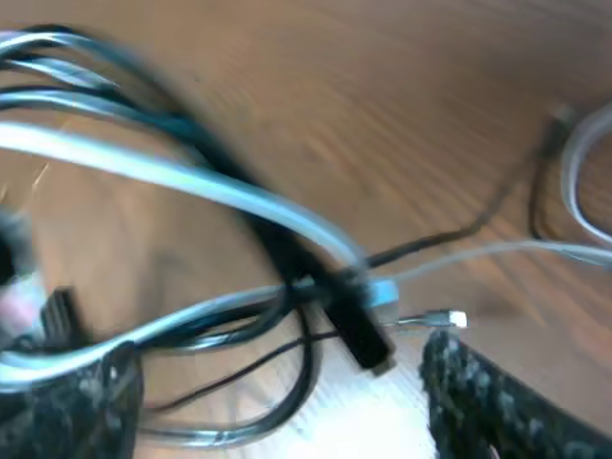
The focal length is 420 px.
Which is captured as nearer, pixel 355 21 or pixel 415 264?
pixel 415 264

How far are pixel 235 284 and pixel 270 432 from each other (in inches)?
5.77

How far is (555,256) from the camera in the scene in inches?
11.11

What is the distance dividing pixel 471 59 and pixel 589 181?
0.142 m

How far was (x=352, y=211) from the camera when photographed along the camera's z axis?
0.378 metres

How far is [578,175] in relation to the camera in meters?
0.288

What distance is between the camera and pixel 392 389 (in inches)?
12.37

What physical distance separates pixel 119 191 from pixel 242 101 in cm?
25.9

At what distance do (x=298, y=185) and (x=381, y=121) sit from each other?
3.96 inches

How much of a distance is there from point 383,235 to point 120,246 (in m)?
0.402

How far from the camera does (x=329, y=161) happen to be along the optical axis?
0.409 metres

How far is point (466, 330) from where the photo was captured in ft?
0.978

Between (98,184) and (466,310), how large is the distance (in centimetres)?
60.4

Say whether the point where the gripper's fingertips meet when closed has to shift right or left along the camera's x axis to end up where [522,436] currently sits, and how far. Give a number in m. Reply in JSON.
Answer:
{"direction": "right", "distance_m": 0.043}

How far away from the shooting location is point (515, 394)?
74 millimetres

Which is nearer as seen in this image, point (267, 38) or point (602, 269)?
point (602, 269)

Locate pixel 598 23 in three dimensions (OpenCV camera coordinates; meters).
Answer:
(0.208, -0.147, 0.310)

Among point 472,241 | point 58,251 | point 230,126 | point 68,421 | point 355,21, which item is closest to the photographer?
point 68,421

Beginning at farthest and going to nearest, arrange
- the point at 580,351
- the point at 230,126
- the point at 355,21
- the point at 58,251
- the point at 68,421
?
the point at 58,251 → the point at 230,126 → the point at 355,21 → the point at 580,351 → the point at 68,421

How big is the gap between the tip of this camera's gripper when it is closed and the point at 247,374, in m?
0.316

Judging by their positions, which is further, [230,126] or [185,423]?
[230,126]

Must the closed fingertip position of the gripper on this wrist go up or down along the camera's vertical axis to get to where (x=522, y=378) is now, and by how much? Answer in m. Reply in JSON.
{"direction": "down", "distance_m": 0.060}

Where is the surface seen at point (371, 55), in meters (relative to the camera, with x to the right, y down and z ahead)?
(0.065, -0.174, 0.419)

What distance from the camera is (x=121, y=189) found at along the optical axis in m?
0.621

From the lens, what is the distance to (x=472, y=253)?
31.1 centimetres

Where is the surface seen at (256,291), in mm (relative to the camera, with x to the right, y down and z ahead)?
(-50, 62, 413)

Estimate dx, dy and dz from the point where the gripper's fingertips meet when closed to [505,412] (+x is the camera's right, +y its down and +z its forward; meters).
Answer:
(0.042, -0.003, -0.021)
